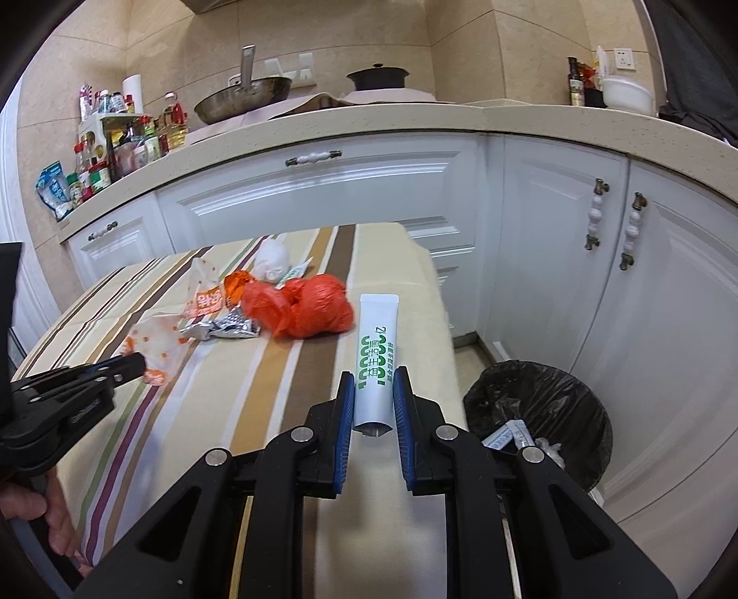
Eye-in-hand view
Operator: If I'm looking through this camera, how far away is the black bag near (x=539, y=414)? Round it.
Robot: ~0.43 m
Operator: Calculate the distance from the spot at pixel (x=498, y=283) to the spot at pixel (x=324, y=522). Round it.
Robot: ~0.74 m
Operator: Is the camera closer to the spot at pixel (x=283, y=145) than to the spot at pixel (x=498, y=283)?
Robot: Yes
Operator: What's the camera depth reading for the spot at pixel (x=336, y=243)? Round it.
Robot: ~0.40 m
